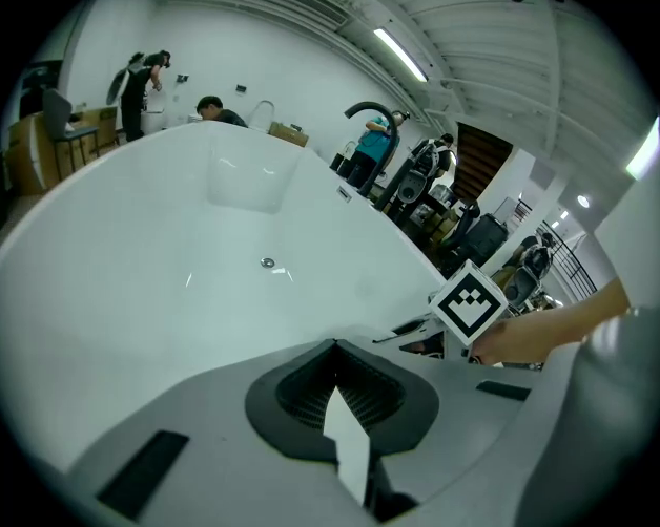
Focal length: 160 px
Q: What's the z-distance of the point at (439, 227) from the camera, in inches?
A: 98.4 in.
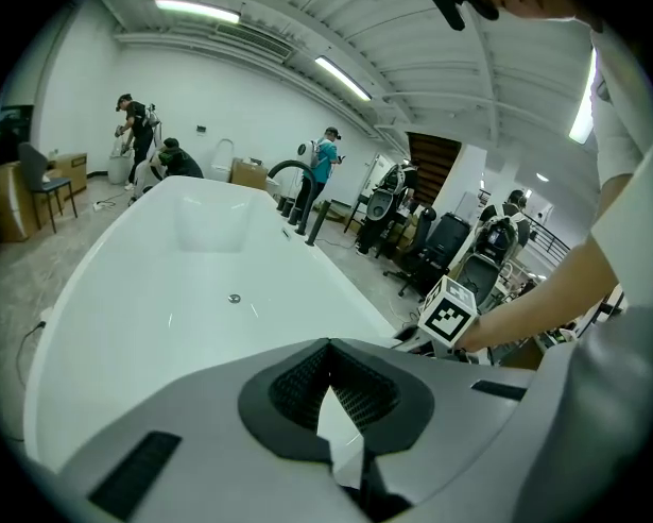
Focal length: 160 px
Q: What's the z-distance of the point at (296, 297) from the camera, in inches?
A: 24.5 in.
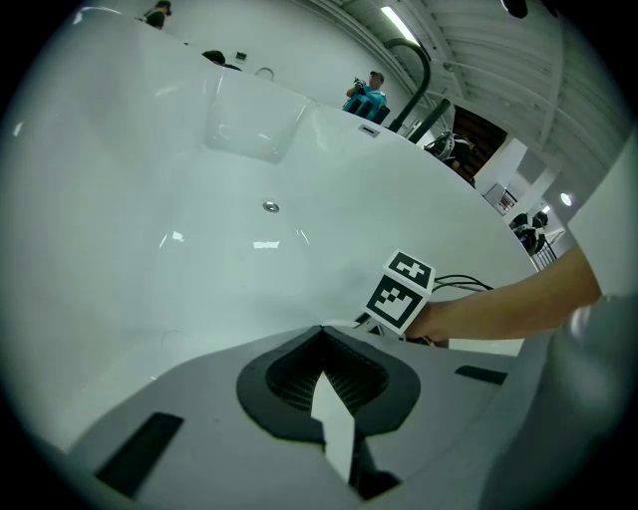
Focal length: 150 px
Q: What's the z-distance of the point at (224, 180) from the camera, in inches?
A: 20.7 in.
